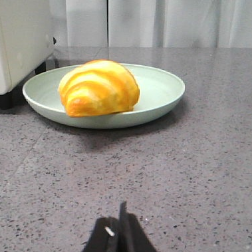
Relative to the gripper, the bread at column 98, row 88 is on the left.
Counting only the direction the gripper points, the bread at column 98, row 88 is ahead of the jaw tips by 0.20 m.
